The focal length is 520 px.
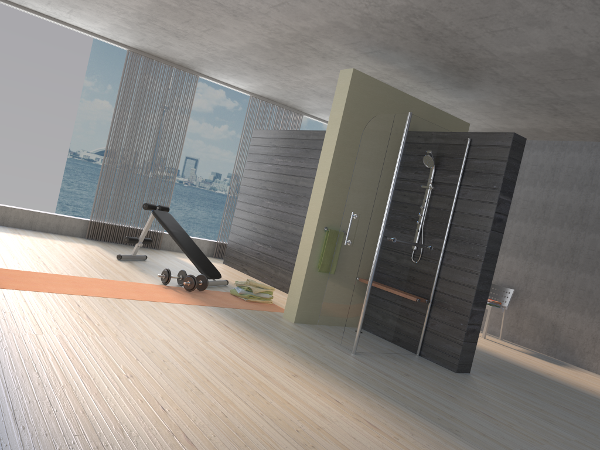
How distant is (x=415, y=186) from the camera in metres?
4.47

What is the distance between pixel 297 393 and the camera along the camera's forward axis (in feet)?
10.2

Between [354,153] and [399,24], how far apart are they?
4.24 ft

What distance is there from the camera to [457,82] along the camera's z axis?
5.47m

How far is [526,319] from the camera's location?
6867mm

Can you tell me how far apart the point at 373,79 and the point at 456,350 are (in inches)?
106

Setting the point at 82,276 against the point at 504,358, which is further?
the point at 504,358

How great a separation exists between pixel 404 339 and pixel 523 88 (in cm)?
276

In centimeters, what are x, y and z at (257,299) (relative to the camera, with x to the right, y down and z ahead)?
(-46, 80, 558)

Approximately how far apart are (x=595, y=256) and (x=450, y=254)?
8.82 feet

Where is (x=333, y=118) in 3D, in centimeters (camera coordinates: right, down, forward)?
(32, -105, 508)

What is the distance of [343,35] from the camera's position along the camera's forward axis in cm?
487

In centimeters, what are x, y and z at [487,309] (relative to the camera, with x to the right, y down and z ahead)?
(265, 120, 734)

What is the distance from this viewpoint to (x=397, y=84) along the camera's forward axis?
6.04 meters

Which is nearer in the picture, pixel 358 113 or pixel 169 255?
pixel 358 113

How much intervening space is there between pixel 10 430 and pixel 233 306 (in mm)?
3200

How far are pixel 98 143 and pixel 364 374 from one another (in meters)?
35.8

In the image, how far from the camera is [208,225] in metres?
37.0

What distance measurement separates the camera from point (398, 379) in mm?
3913

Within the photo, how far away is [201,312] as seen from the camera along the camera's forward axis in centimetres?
460

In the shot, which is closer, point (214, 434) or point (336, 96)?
point (214, 434)

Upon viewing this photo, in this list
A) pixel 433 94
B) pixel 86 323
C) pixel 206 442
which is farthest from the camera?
pixel 433 94

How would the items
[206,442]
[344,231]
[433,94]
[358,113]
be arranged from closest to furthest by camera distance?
[206,442]
[344,231]
[358,113]
[433,94]
